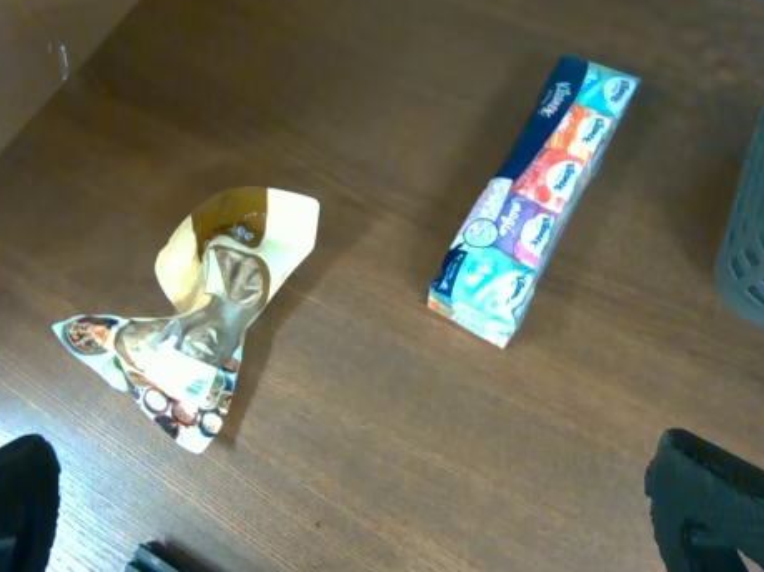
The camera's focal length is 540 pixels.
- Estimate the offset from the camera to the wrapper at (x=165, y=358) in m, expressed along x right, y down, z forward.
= -0.162, 0.063, 0.407
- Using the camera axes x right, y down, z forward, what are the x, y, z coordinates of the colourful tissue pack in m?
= 0.089, -0.013, 0.407
